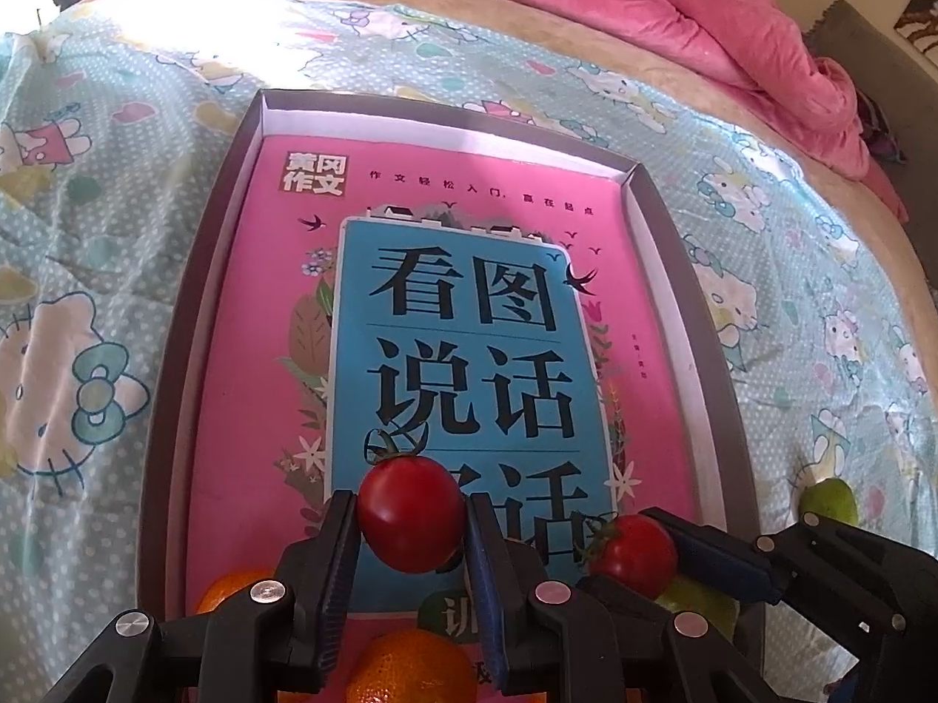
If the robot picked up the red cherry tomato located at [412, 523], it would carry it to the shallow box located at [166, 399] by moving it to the left in the frame.
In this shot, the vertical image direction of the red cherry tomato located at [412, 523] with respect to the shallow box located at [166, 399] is down.
